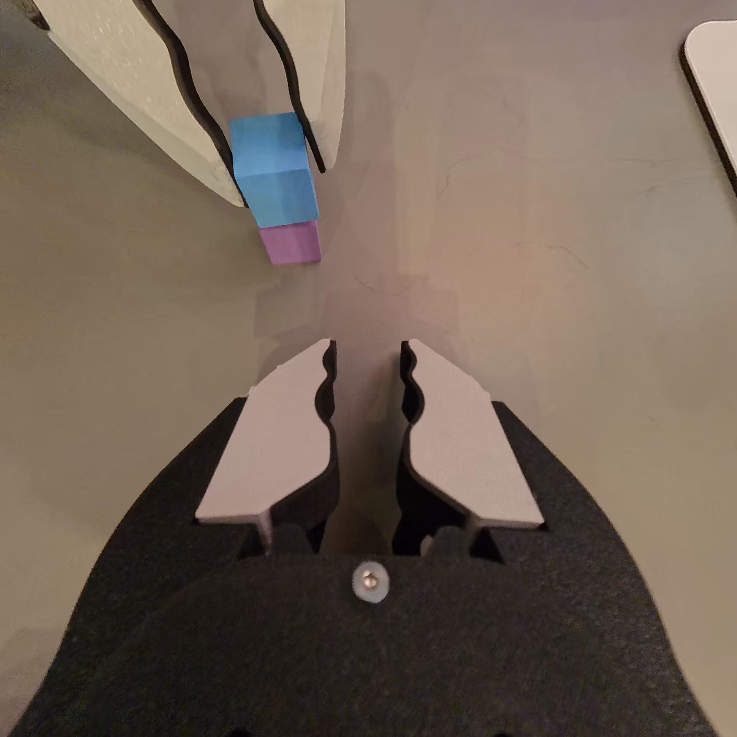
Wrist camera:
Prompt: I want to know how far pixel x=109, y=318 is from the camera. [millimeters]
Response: roughly 146 millimeters

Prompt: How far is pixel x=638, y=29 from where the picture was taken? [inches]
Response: roughly 8.0 inches

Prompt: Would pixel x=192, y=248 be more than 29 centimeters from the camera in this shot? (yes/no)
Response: no

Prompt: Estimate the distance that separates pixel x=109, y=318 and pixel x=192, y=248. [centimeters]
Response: roughly 5.1 centimeters

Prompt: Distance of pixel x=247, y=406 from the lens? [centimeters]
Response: roughly 8.9 centimeters

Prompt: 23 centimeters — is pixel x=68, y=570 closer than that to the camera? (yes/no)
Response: yes

